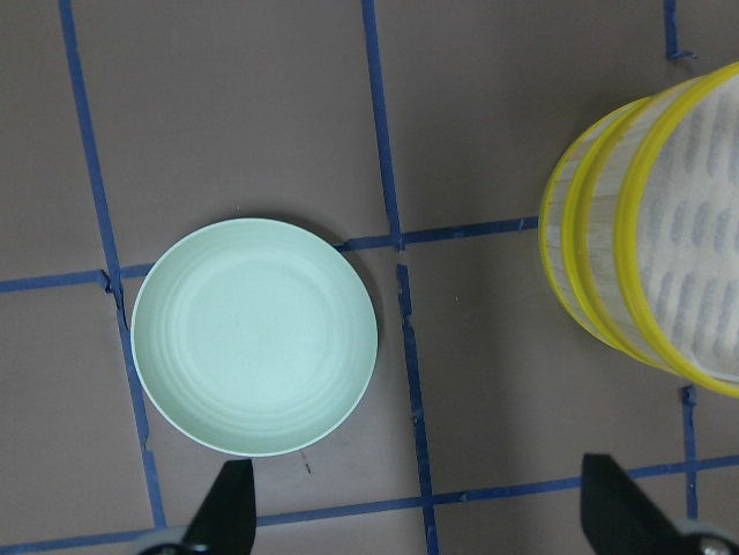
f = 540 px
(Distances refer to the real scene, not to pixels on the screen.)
> The spot at pixel column 495, row 264 to the spot at pixel column 592, row 143, how far?
12.3 cm
> For this image, determine the depth of the spot at pixel column 485, row 241.
46.1 cm
> What's the camera depth reading for the spot at pixel column 495, row 264?
46.4 cm
> What's the distance to the spot at pixel column 278, row 23 from the camera position?
43.6 cm
